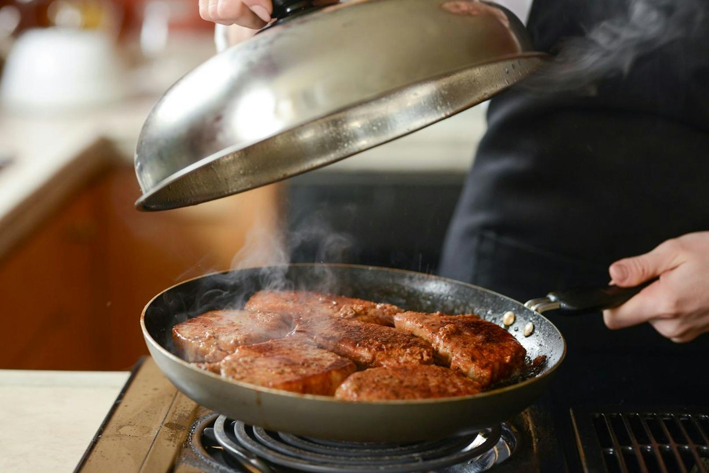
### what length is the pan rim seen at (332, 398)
28 cm

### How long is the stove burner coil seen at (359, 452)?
21 cm

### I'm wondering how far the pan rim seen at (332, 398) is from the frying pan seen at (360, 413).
3 cm

